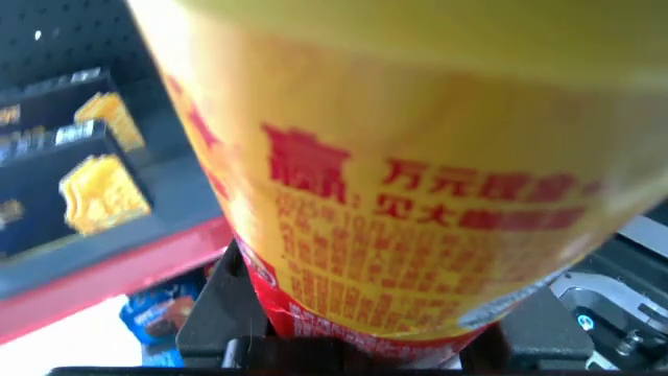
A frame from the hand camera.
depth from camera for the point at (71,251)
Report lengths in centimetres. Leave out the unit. 31.5
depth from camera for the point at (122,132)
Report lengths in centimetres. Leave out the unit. 40.1
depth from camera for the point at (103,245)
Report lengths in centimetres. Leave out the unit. 31.9
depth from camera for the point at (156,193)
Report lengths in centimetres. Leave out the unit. 36.6
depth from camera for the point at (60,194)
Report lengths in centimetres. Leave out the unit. 29.0
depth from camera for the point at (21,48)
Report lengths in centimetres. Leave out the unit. 38.1
